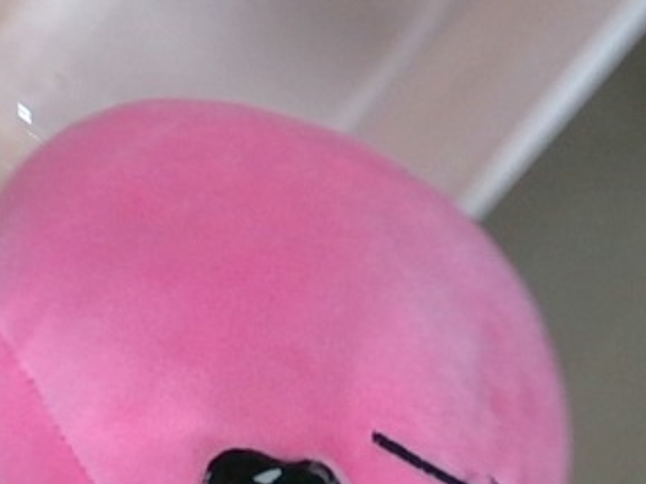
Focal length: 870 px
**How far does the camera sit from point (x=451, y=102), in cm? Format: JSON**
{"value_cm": 45.4}

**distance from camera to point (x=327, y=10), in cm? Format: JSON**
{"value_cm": 48.5}

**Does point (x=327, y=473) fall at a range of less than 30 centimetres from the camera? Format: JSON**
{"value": true}

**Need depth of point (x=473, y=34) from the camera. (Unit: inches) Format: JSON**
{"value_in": 18.9}

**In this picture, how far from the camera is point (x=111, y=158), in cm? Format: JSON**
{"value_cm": 22.7}

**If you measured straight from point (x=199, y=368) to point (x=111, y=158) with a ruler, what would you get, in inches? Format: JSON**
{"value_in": 2.8}

